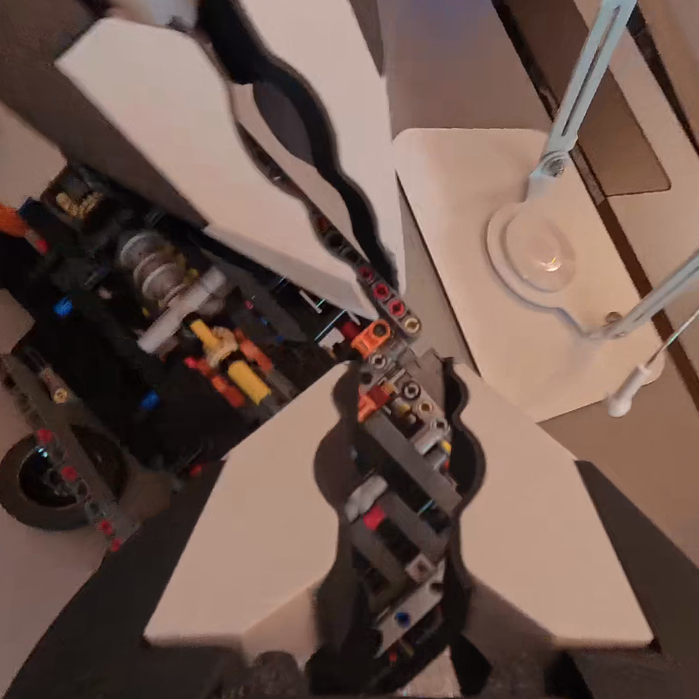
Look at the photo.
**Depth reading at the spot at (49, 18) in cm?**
11

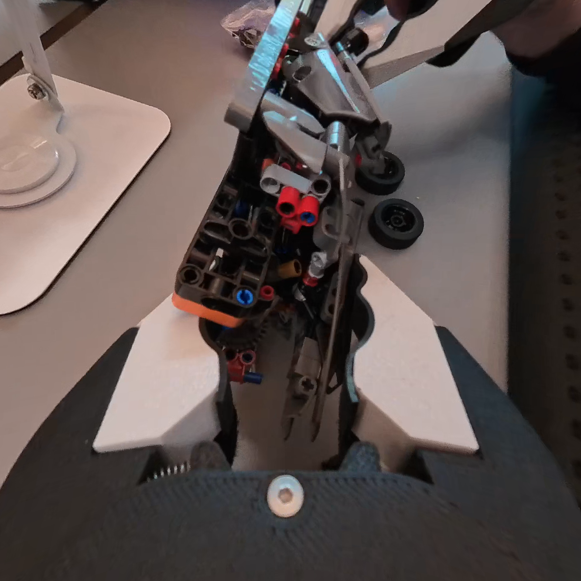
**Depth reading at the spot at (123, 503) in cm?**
5

